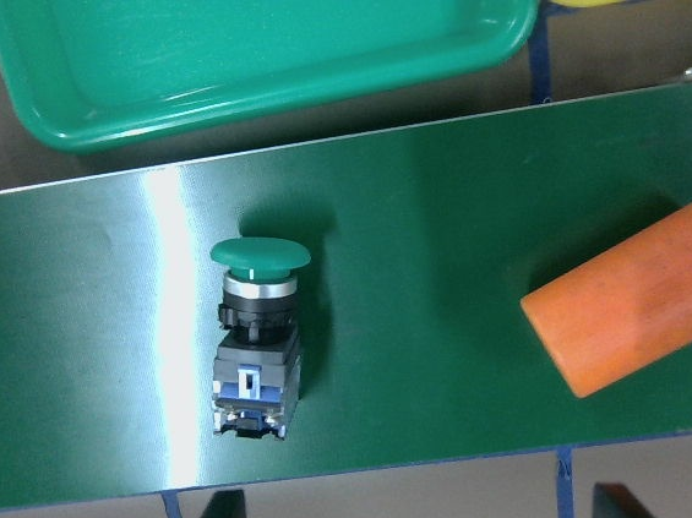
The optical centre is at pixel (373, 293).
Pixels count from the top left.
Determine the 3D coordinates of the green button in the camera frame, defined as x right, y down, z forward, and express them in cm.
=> (-4.4, -1.4, 21.4)
